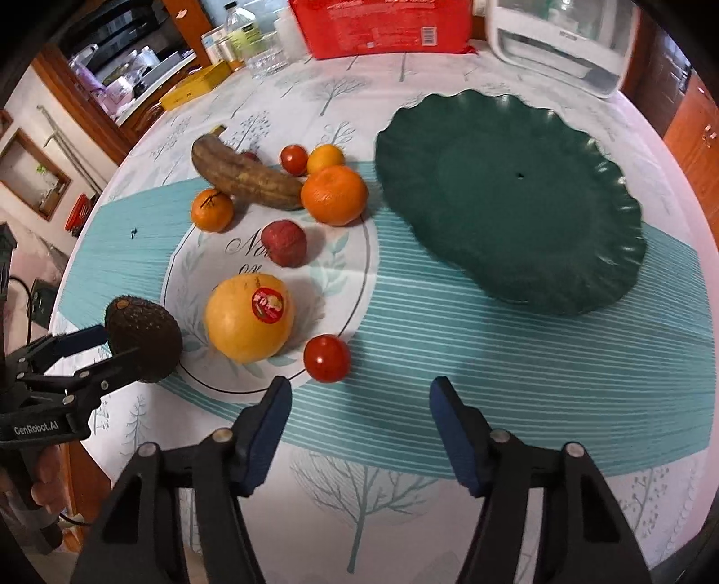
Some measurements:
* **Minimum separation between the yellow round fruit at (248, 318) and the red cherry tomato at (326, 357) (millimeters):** 12 millimetres
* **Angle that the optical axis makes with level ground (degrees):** 66°
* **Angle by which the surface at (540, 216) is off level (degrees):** 1°
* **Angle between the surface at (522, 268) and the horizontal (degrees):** 23°
